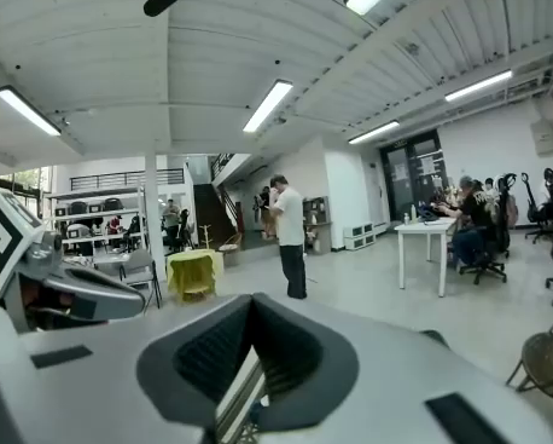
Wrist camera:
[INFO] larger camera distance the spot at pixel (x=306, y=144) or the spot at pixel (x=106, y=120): spot at pixel (x=306, y=144)
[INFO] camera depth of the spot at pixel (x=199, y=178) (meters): 5.27
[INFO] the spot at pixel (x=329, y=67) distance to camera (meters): 1.90
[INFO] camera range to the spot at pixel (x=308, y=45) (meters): 1.50
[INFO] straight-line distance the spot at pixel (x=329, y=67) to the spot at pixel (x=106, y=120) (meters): 3.41
